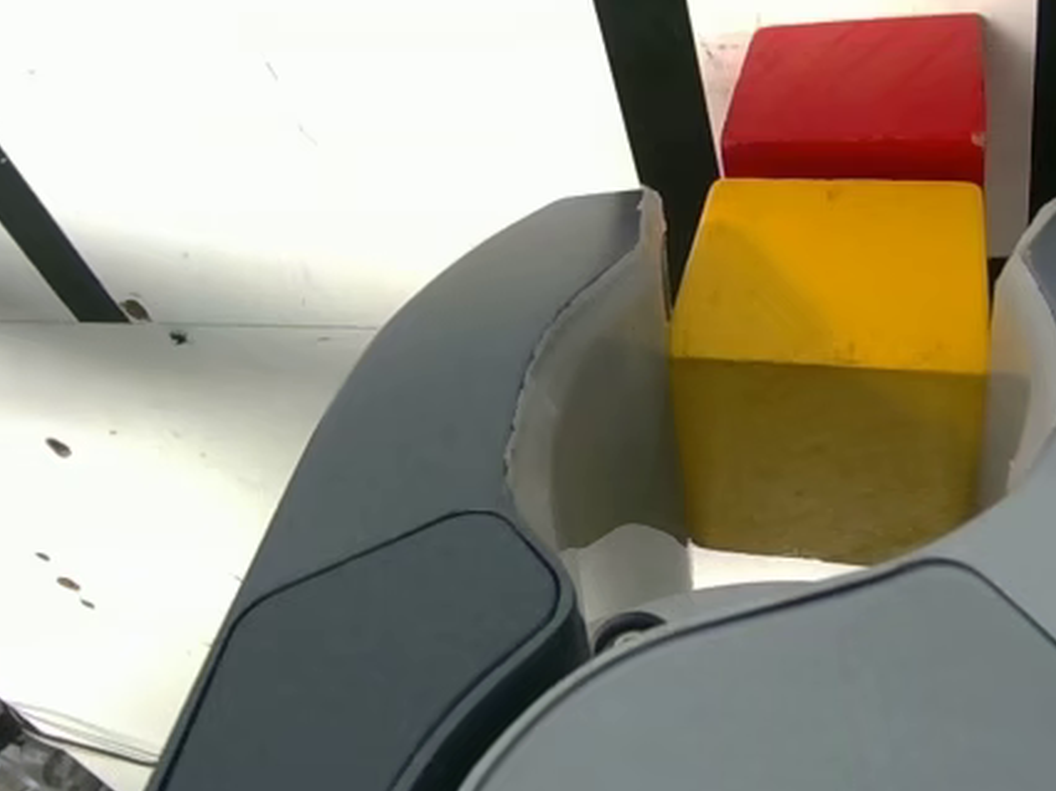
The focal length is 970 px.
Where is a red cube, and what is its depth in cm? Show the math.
Position in the image: (836, 97)
Edge pixels: (733, 92), (986, 100)
Size in pixels = √((986 − 733)² + (100 − 92)²) = 253 px
True size ≈ 4.0 cm
Depth = focal length × true size / size in pixels = 970 × 4.0 / 253 = 15.3 cm
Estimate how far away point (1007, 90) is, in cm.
17.6
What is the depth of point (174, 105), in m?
0.224
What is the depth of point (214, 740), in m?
0.063
